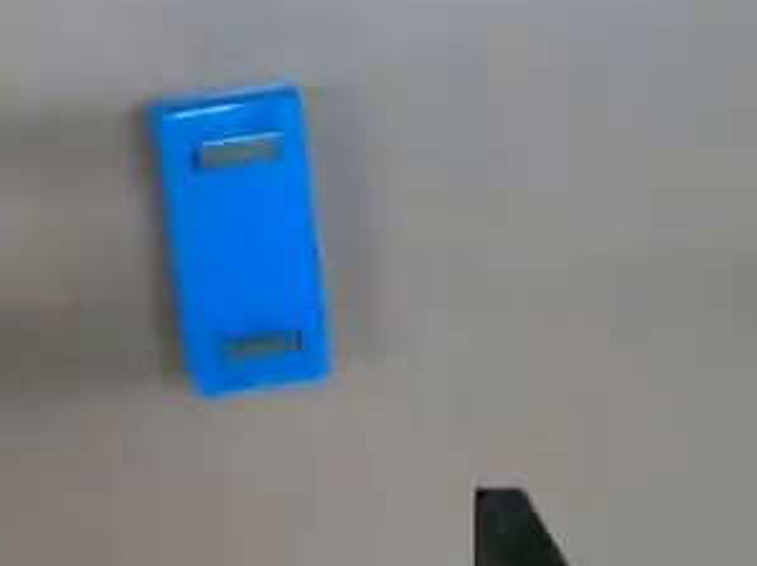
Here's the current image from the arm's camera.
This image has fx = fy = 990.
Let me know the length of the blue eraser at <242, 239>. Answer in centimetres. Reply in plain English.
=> Somewhere around 11.3 centimeters.
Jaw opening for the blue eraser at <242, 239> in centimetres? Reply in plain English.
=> I'd put it at 5.7 centimeters.
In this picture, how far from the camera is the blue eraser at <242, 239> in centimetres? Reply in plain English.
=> It's 36.3 centimeters away.
